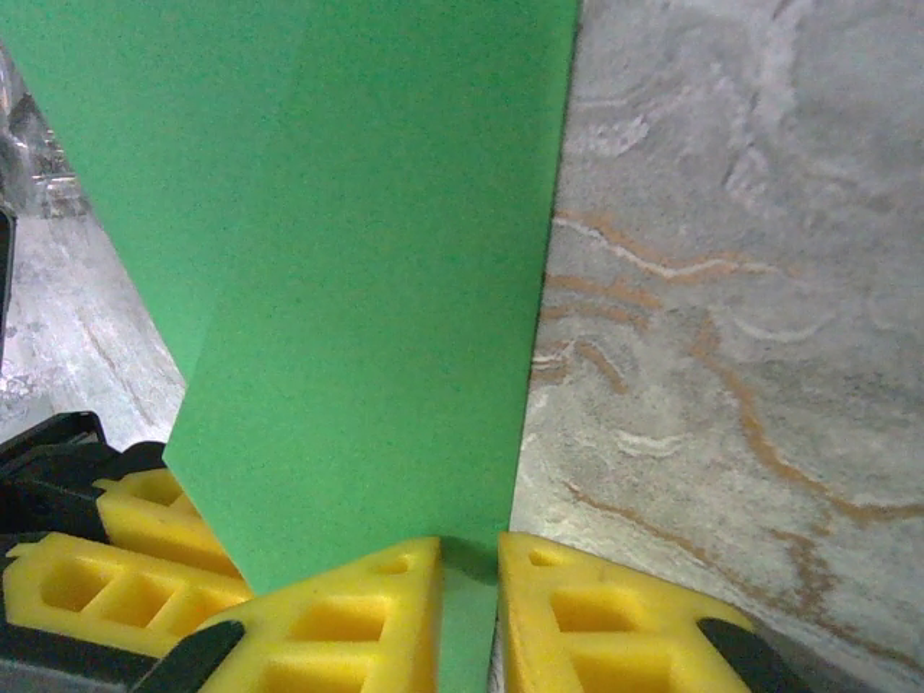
The TCP reaches the green paper at (217, 64) after a tool-frame translation of 36mm left, 74mm up and 21mm forward.
